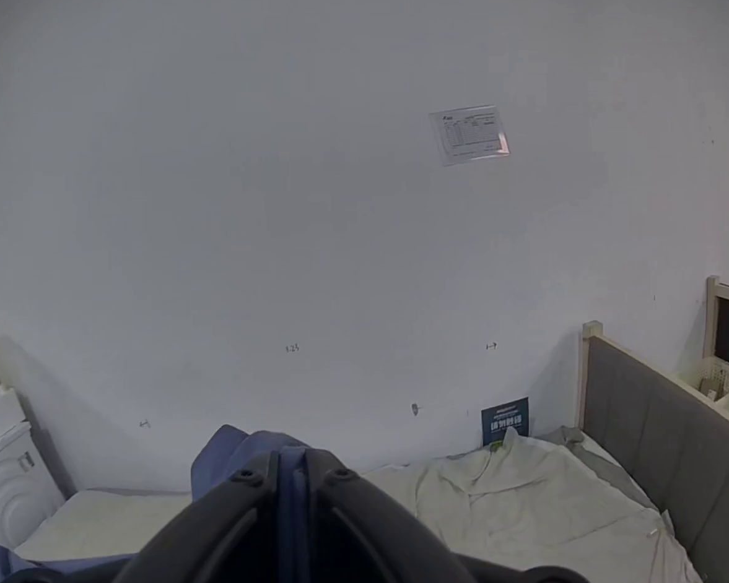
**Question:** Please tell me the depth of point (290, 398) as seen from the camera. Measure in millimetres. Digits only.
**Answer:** 1068

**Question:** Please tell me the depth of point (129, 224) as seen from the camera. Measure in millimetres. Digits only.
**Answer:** 958

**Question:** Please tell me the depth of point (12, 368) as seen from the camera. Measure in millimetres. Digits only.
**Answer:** 1012

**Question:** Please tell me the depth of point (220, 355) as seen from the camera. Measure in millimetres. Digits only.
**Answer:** 1038

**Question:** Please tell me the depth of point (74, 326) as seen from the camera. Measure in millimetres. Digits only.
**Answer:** 999

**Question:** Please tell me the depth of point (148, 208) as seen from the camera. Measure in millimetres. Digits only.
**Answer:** 954

